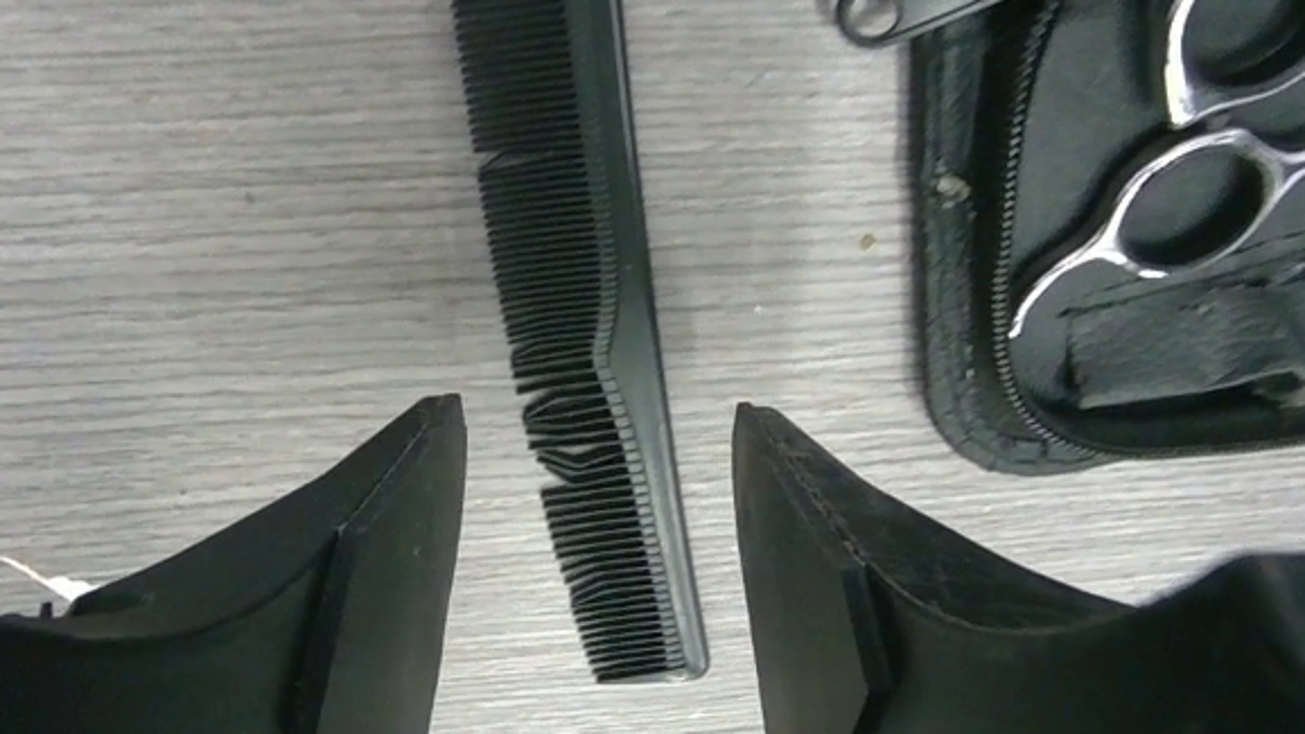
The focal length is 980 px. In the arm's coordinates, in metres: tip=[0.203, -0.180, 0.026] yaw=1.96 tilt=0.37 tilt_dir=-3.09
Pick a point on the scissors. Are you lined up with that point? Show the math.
Scissors: pixel (1200, 98)
Where the gripper would land: (581, 371)
Error right in the image: about 0.086 m
Error up in the image: about 0.048 m
Image right, in the arm's axes = (cos(yaw), sin(yaw)) = (cos(1.96), sin(1.96)) = (-0.379, 0.925)
Image up, in the arm's axes = (-sin(yaw), cos(yaw)) = (-0.925, -0.379)
Move = error right * image right + error up * image up = 0.086 * (-0.379, 0.925) + 0.048 * (-0.925, -0.379) = (-0.077, 0.061) m
New position = tip + move = (0.203, -0.180) + (-0.077, 0.061) = (0.126, -0.119) m
Length of the move = sqrt((-0.077)^2 + 0.061^2) = 0.098 m
Lined up (within 0.02 m)? 0.098 >= 0.02, so no
